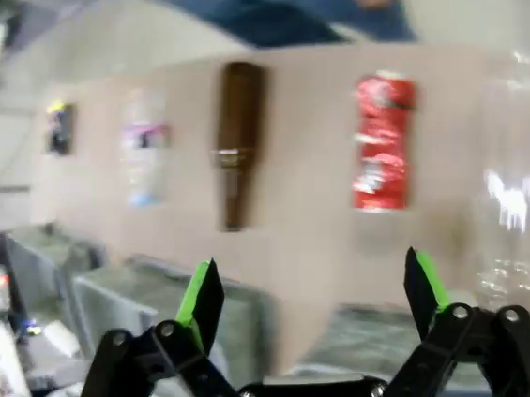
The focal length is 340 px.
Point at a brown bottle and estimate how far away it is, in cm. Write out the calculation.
Position in the image: (245, 79)
Endpoints: (230, 231), (245, 63)
Span in pixels = √((245 − 230)² + (231 − 63)²) = 169 px
Actual span ≈ 19.7 cm
Distance from the camera = focal length × actual span ÷ span in pixels = 340 × 19.7 ÷ 169 = 39.6 cm
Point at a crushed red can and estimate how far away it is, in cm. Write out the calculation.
Position in the image: (385, 93)
Endpoints: (382, 210), (386, 71)
Span in pixels = √((386 − 382)² + (210 − 71)²) = 139 px
Actual span ≈ 12.7 cm
Distance from the camera = focal length × actual span ÷ span in pixels = 340 × 12.7 ÷ 139 = 31.1 cm
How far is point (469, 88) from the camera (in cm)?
30.6
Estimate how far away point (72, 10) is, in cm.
209.7
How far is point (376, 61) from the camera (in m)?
0.35
